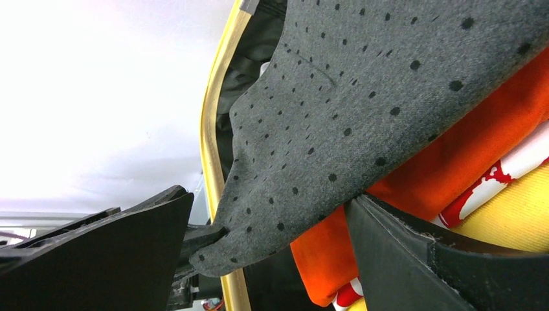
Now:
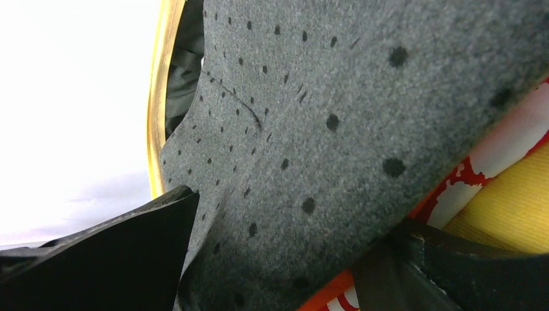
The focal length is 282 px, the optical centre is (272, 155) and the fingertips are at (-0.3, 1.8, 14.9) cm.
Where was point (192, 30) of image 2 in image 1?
[252, 39]
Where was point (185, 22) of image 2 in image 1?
[248, 32]
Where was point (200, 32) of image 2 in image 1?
[258, 41]
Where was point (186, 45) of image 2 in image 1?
[245, 52]
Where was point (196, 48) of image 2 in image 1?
[253, 55]
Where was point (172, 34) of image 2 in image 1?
[235, 41]
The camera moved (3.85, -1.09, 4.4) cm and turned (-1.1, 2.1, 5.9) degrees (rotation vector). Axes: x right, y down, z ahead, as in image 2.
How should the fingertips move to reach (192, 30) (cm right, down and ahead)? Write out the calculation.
In image 1: (252, 39)
Lens distortion: small
Without the rotation = (252, 39) rotated by (1.1, -2.1, -5.9) degrees = (229, 35)
Parallax in x = 229 - 192 = 37 px
Pixels from centre = 229 - 272 = -43 px
Depth = (focal length * move right - pixels from centre * move ahead) / parallax = (282 * 3.85 - (-43) * 4.4) / 37 = (1085.7 - (-189.2)) / 37 = 1274.9 / 37 = 34.5 cm
Right of the camera = (x - centre x) * depth / focal length = (192 - 272) * 34.5 / 282 = -9.8 cm
Down from the camera = (y - centre y) * depth / focal length = (30 - 155) * 34.5 / 282 = -15.3 cm
Offset = (right, down, depth) - fingertips = (-9.8, -15.3, 34.5) - (-0.3, 1.8, 14.9) = (-9.5, -17.1, 19.6) cm
Between the fingers? no
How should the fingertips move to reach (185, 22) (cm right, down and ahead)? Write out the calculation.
In image 1: (248, 32)
Lens distortion: small
Without the rotation = (248, 32) rotated by (1.1, -2.1, -5.9) degrees = (224, 29)
Parallax in x = 224 - 185 = 39 px
Pixels from centre = 224 - 272 = -48 px
Depth = (focal length * move right - pixels from centre * move ahead) / parallax = (282 * 3.85 - (-48) * 4.4) / 39 = (1085.7 - (-211.2)) / 39 = 1296.9 / 39 = 33.3 cm
Right of the camera: about -10.4 cm
Down from the camera: about -15.8 cm
Offset = (right, down, depth) - fingertips = (-10.4, -15.8, 33.3) - (-0.3, 1.8, 14.9) = (-10.1, -17.6, 18.4) cm
Between the fingers? no
